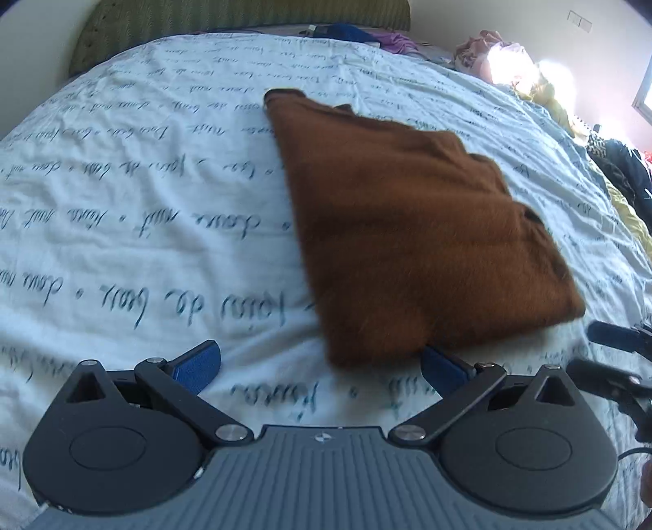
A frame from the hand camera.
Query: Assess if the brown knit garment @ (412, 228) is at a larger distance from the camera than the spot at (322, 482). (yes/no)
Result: Yes.
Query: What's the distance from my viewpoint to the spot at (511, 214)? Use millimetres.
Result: Close to 197 mm.
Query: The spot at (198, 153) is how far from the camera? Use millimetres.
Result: The depth is 239 mm.
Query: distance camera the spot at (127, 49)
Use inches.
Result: It's roughly 24.2 in from the lens.
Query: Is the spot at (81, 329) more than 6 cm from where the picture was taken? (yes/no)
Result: Yes.
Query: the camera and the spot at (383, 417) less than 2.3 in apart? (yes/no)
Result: No.
